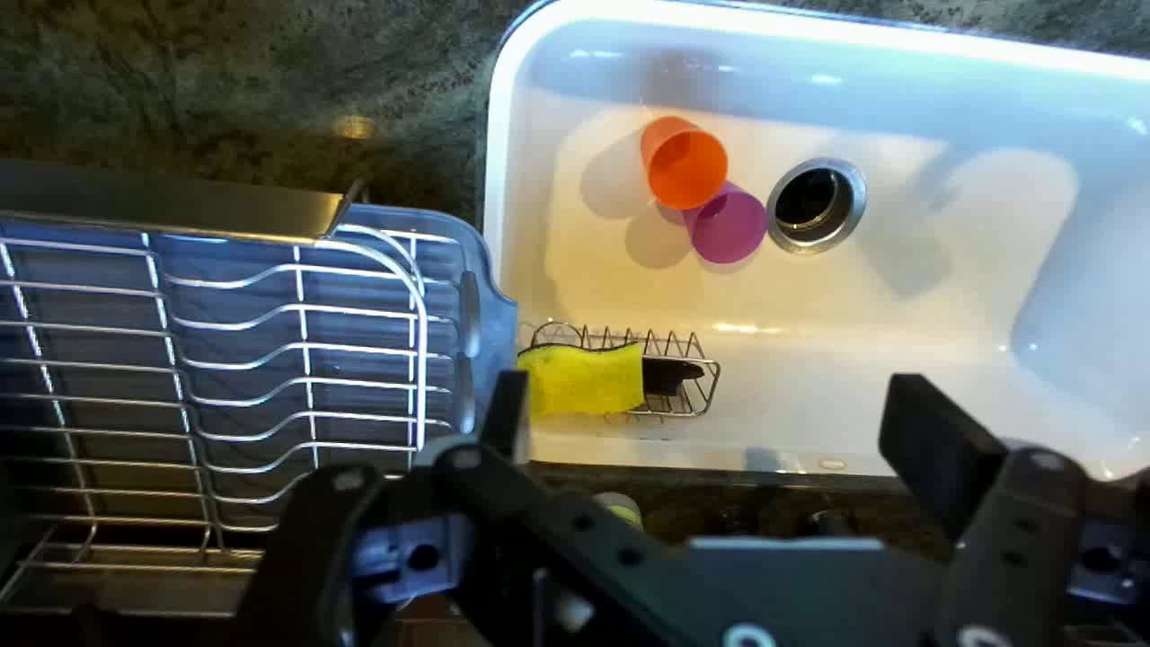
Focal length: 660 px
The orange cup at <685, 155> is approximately 7.5 cm in width.
